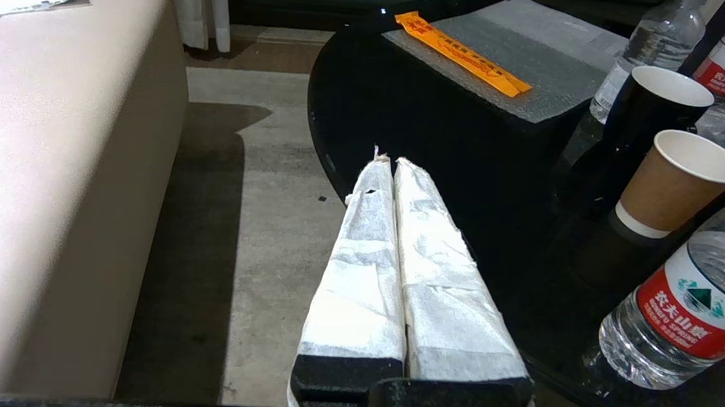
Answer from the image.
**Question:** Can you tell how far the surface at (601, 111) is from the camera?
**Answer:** approx. 61.5 centimetres

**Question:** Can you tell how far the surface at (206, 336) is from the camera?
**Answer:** approx. 75.4 centimetres

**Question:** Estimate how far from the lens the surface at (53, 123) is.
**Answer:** approx. 45.1 centimetres

